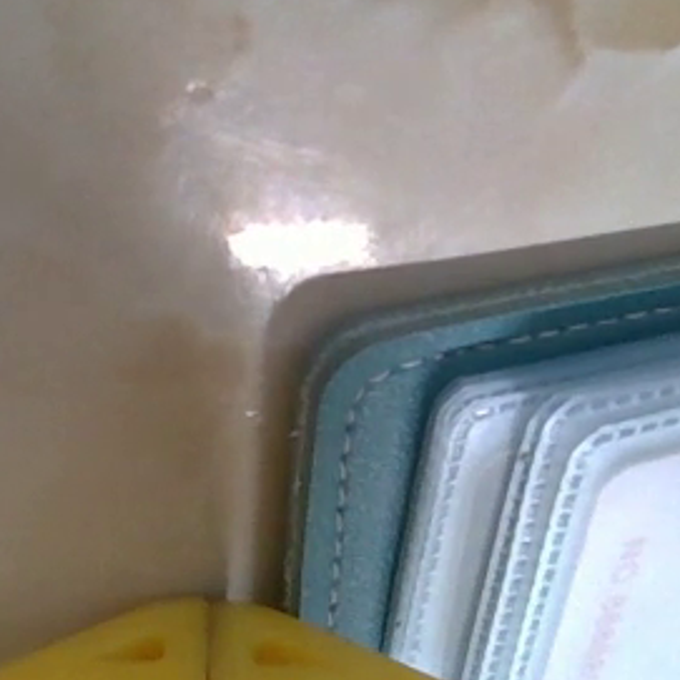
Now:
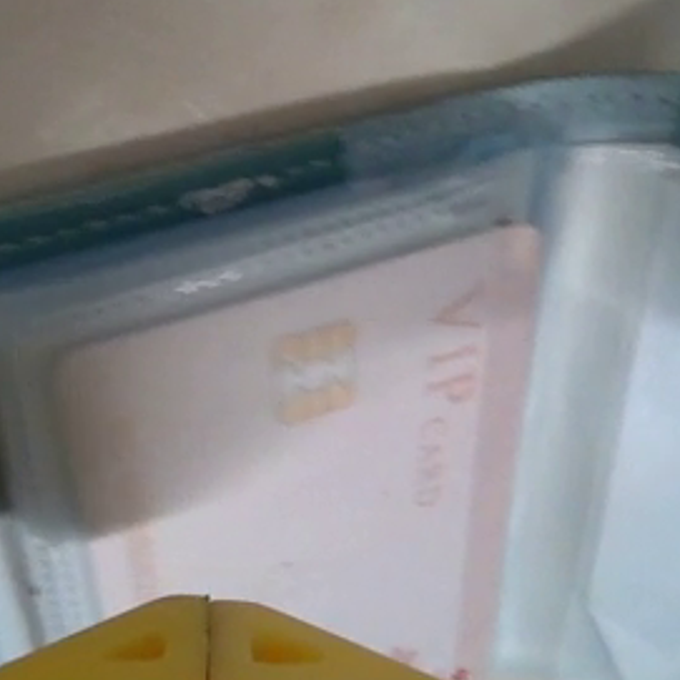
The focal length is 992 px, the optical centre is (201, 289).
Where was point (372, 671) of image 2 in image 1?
on the gripper
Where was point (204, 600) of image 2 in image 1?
on the gripper
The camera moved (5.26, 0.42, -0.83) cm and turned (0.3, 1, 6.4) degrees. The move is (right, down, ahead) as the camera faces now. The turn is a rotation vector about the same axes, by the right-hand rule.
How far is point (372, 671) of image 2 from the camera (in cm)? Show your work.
In image 1: it moves with the camera, so can't triangulate
Depth ~ 7.6 cm
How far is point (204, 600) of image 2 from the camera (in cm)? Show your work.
In image 1: it moves with the camera, so can't triangulate
Depth ~ 9.0 cm
